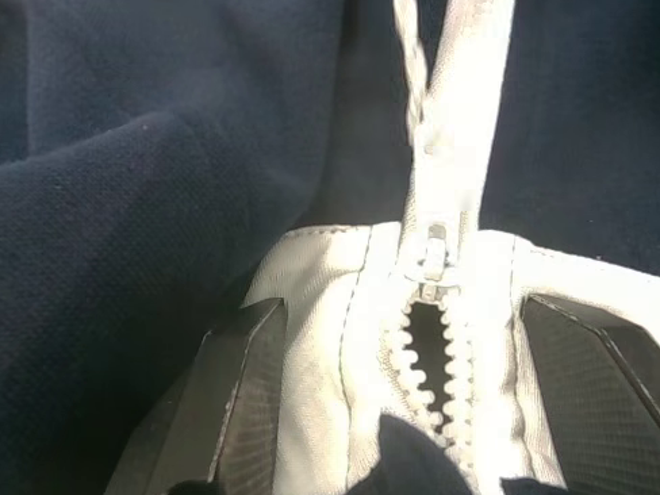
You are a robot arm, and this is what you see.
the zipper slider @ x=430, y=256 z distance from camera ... 4 inches
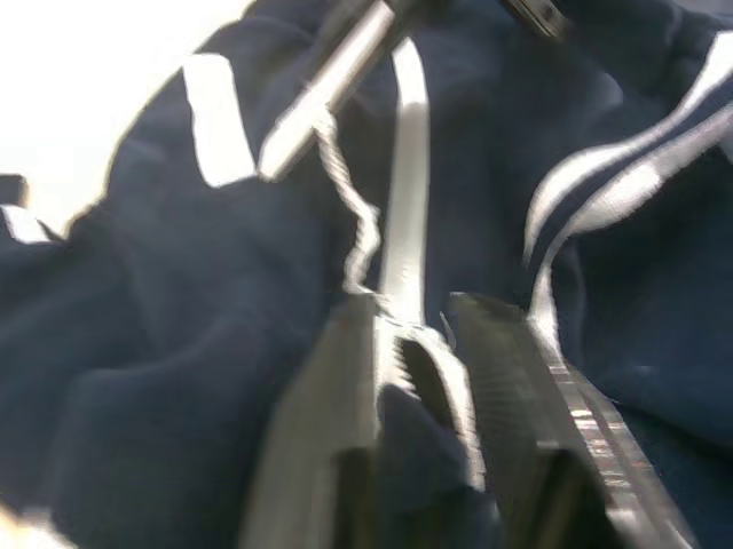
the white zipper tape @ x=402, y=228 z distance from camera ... 5 inches
